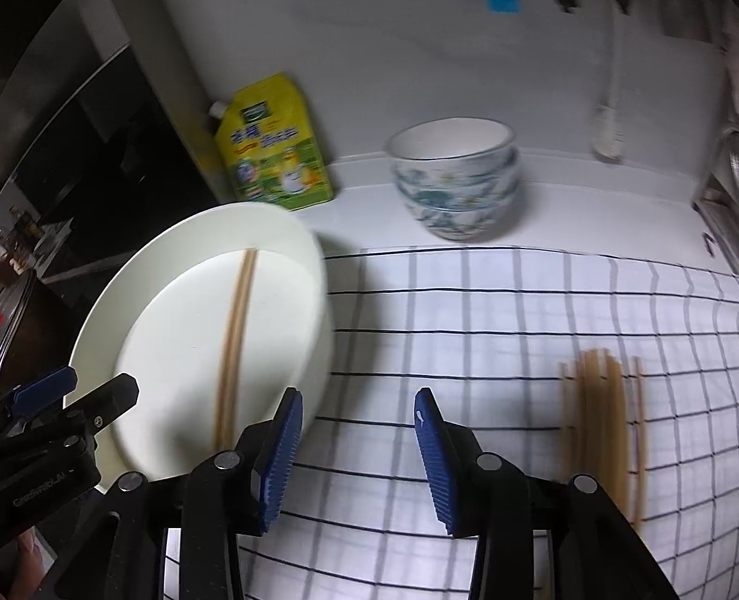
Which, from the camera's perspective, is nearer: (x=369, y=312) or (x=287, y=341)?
(x=287, y=341)

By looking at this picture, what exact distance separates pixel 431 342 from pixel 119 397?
21.9cm

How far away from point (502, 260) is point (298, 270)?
18.4cm

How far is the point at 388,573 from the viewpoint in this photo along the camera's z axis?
0.16 metres

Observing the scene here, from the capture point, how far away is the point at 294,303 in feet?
0.92

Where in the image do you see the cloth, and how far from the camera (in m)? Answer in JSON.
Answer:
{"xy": [490, 333], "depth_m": 0.250}

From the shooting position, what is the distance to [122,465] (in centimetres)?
20.8

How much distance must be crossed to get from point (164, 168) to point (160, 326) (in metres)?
0.19

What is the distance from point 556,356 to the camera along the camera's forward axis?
226 mm

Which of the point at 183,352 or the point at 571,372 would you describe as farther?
the point at 183,352

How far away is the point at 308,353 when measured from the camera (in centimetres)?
18.1

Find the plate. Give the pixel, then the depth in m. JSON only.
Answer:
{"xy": [168, 344], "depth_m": 0.287}

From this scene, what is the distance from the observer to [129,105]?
0.25m

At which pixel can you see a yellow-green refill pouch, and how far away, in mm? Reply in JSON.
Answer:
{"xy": [276, 145], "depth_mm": 361}

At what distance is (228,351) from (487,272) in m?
0.23

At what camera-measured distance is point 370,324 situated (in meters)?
0.28

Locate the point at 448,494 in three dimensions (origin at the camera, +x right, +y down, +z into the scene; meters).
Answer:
(0.019, 0.046, 0.067)

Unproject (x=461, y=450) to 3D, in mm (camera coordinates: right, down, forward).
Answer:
(25, 40, 79)

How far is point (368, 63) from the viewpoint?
0.29 metres

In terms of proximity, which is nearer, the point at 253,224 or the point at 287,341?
the point at 287,341
